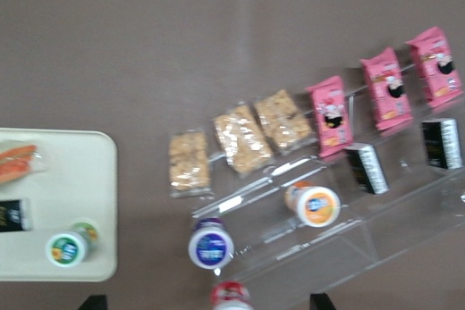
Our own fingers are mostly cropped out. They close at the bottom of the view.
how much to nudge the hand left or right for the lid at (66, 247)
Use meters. 0.248 m to the left or so.
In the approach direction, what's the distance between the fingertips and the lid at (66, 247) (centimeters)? Around 35.9 cm to go.
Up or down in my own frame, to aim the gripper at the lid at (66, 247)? The gripper should go down.
